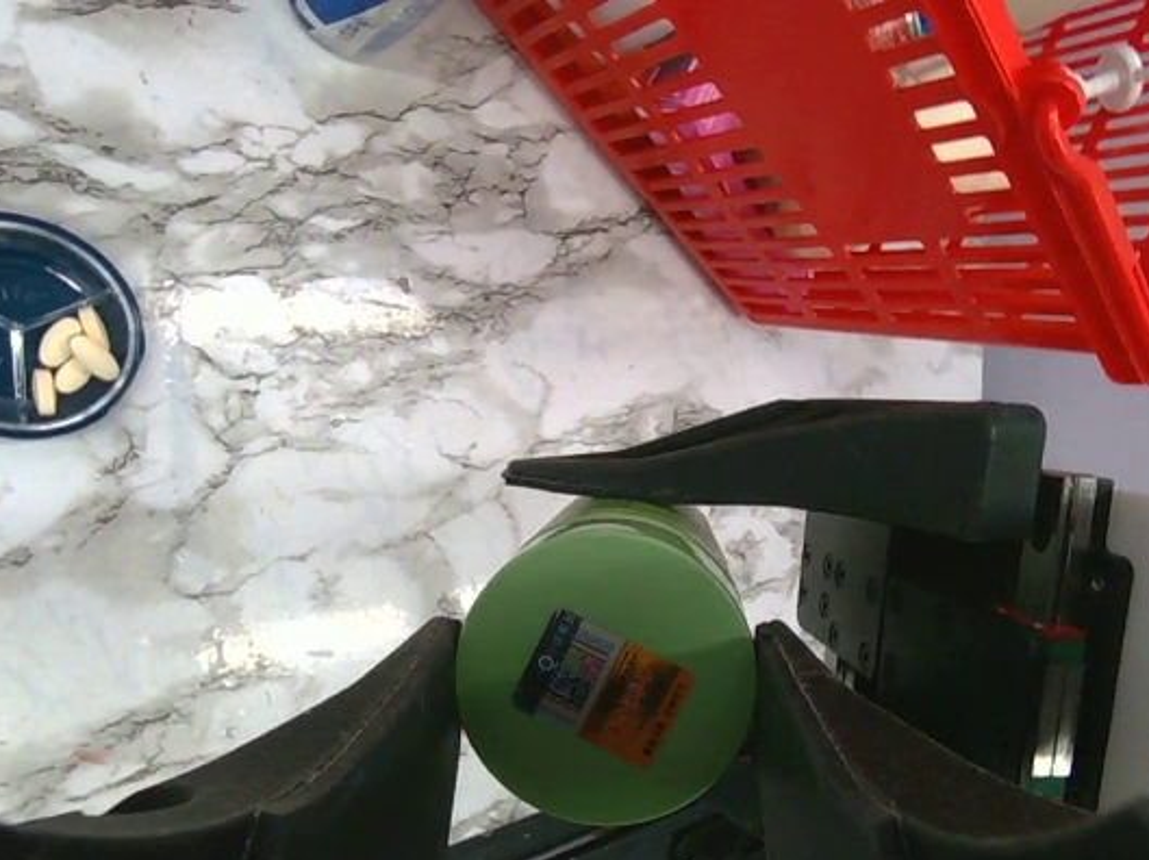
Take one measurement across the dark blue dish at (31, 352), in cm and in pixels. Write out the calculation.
True size ≈ 7.2 cm
Opposite edges: (45, 222), (45, 435)
Apparent size = 435 - 222 = 213 px
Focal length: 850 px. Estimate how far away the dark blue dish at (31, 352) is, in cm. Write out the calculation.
Depth = focal length · true size / apparent size = 850 · 7.2 / 213 = 28.7 cm
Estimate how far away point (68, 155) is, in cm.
29.9
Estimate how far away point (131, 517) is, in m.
0.324
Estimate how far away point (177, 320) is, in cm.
32.6
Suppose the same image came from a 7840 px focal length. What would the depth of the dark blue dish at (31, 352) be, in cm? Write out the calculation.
Depth = focal length · true size / apparent size = 7840 · 7.2 / 213 = 265.0 cm
